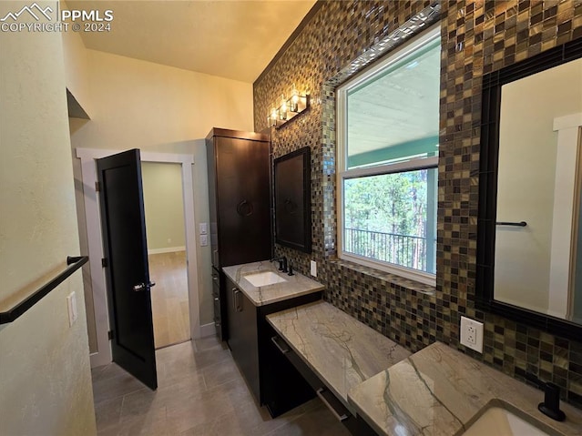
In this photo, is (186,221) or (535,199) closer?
(535,199)

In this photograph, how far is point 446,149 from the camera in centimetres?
109

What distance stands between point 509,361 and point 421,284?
1.50 ft

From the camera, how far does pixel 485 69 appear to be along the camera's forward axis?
0.96m

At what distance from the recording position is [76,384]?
3.48 ft

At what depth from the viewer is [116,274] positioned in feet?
7.71

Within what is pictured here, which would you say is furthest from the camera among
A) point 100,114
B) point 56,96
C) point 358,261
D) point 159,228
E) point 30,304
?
point 159,228

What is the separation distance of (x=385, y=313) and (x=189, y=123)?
8.88 feet

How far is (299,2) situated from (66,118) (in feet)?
5.71

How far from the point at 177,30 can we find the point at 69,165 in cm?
164

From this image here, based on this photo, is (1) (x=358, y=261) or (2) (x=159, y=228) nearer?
(1) (x=358, y=261)

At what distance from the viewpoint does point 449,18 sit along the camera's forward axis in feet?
3.47

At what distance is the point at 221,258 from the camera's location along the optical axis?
2.55 metres

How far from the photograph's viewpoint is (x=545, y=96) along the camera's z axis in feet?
2.70

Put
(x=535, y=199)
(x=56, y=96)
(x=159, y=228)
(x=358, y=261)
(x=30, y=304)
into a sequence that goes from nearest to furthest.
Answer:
(x=30, y=304), (x=535, y=199), (x=56, y=96), (x=358, y=261), (x=159, y=228)

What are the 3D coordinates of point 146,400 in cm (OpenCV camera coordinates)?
(-118, 150, 198)

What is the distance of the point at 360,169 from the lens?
5.71 ft

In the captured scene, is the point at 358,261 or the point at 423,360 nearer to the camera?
the point at 423,360

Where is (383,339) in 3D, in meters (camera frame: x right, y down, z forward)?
(0.53, 0.70, 1.38)

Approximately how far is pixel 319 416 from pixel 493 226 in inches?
69.5

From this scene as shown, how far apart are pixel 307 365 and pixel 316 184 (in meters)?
1.28

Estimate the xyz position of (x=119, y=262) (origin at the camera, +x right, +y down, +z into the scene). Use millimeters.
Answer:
(-1610, 420, 2279)

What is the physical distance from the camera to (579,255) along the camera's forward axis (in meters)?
0.76
